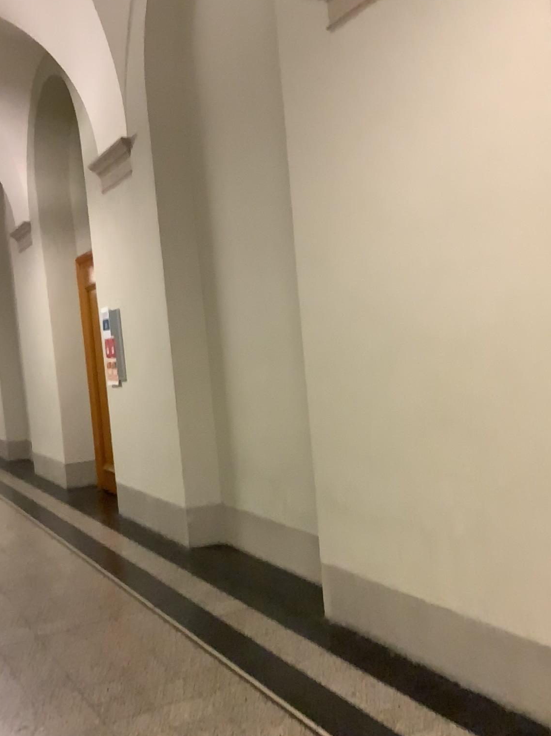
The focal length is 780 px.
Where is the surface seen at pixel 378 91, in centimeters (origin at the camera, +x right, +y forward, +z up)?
(43, 326, 114)

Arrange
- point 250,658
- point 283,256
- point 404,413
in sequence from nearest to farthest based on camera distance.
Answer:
point 404,413, point 250,658, point 283,256

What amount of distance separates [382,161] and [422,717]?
2193mm

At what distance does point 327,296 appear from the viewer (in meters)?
3.74

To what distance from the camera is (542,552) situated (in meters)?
2.68

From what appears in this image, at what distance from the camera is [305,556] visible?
4657 millimetres

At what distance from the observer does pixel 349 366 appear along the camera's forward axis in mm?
3620

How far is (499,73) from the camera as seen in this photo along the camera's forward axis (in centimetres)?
268

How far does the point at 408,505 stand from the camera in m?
3.33

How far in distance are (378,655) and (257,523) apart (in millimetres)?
1621

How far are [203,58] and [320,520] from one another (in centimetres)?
297

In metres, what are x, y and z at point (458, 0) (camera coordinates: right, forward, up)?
(0.66, 2.82, 1.31)

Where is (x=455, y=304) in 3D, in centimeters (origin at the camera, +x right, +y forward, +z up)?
(68, 296, 24)

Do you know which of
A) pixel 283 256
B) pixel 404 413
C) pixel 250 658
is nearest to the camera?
pixel 404 413

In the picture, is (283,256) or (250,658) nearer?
(250,658)

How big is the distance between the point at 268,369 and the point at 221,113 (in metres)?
1.64

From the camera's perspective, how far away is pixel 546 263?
8.44 ft

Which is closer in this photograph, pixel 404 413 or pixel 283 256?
pixel 404 413

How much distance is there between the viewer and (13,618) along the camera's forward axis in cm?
435

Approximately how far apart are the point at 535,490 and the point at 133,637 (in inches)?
88.0

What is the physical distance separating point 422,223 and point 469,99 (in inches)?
19.4

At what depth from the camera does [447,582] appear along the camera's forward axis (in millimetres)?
3147
